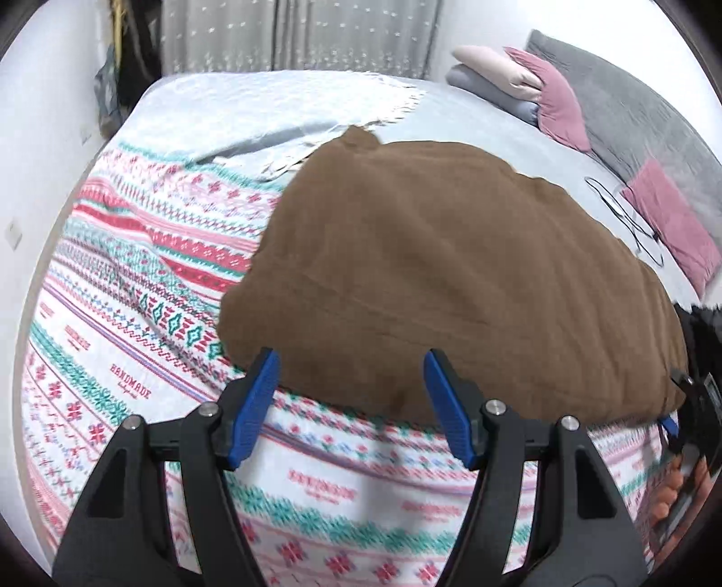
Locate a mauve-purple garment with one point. mauve-purple garment not visible
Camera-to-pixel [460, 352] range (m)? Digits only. 0.148
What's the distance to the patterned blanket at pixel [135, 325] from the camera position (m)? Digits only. 0.154
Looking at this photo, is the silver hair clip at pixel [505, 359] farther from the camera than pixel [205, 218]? not in the image
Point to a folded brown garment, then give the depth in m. [451, 280], 0.178 metres
